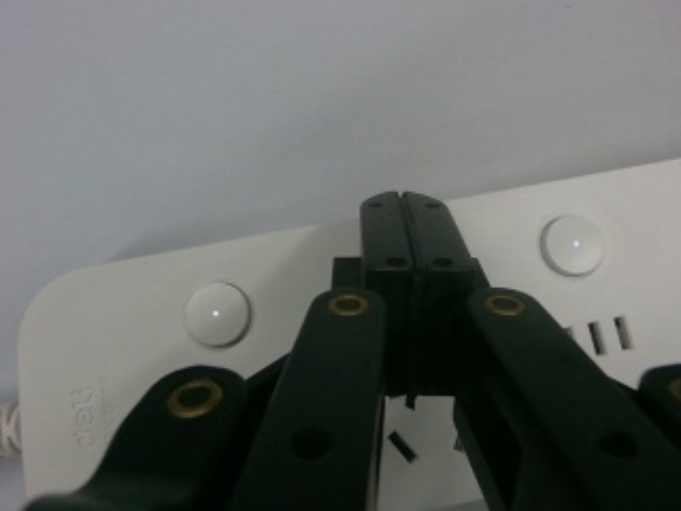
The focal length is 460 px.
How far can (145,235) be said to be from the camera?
142mm

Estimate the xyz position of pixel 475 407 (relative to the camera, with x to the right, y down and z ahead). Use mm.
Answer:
(21, 24, 70)

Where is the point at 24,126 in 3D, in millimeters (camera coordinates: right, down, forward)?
(-101, -41, 152)

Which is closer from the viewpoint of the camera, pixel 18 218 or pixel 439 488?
pixel 439 488

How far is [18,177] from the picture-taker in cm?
14.8

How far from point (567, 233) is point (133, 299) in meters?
0.102

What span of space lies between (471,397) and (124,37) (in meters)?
0.158

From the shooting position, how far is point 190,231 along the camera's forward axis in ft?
0.466

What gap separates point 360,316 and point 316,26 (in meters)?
0.123

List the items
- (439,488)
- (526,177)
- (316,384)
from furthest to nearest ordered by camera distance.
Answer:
(526,177), (439,488), (316,384)

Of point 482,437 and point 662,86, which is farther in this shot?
point 662,86

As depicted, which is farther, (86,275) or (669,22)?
(669,22)

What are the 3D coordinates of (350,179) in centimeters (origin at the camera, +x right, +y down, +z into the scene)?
(0.3, -2.3, 14.3)

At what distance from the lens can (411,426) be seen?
0.100m

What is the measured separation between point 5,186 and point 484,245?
14.5 centimetres

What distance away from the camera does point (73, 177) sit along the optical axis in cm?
14.7

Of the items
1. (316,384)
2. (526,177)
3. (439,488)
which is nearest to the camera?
(316,384)

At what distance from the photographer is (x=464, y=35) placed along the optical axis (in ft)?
0.499

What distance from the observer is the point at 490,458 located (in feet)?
0.217

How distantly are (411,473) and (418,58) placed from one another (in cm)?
12.4

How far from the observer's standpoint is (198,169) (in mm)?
146

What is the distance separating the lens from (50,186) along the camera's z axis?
0.483ft

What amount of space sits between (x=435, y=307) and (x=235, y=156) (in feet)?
0.308
